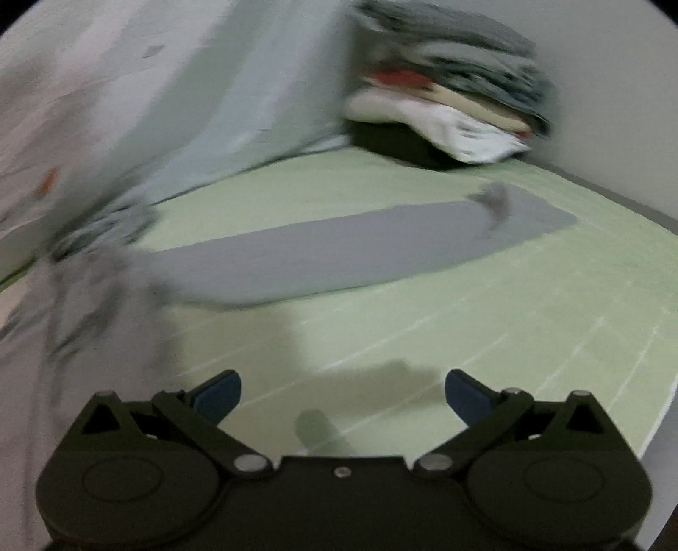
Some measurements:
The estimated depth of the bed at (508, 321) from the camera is 20.4cm.
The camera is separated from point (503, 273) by 24.4cm.
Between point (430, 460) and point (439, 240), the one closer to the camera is point (430, 460).
